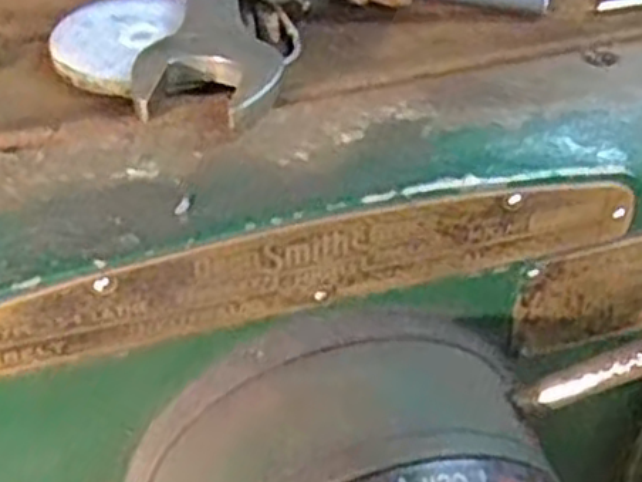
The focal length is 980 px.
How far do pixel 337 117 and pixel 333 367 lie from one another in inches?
3.73

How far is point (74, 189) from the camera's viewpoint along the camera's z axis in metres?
0.346

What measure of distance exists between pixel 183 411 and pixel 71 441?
44mm

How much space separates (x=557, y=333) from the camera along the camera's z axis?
42.5 centimetres

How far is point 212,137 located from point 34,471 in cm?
14.6

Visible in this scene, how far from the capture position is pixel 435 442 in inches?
13.67

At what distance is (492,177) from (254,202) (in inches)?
3.47

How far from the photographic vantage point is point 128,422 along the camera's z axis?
382mm

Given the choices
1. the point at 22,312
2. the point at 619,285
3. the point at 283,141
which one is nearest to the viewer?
the point at 22,312

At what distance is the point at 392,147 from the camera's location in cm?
36.5

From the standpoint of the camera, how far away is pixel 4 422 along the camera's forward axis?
14.32 inches

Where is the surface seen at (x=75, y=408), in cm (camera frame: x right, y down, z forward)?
(-9.1, 6.2, 37.1)

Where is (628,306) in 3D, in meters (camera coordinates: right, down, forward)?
(0.135, 0.028, 0.428)

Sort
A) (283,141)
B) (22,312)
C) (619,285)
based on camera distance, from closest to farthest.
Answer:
(22,312)
(283,141)
(619,285)

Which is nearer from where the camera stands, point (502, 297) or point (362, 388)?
point (362, 388)

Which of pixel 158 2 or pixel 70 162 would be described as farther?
pixel 158 2

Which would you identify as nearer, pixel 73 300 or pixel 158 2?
pixel 73 300

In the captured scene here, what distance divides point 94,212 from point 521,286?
0.567ft

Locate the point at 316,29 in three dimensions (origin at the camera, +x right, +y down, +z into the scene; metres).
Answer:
(-0.002, -0.096, 0.438)

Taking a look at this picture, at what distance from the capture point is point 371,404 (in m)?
0.353

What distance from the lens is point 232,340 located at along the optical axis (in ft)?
1.212

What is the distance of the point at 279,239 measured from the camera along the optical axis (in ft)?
1.128

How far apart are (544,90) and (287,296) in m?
0.133
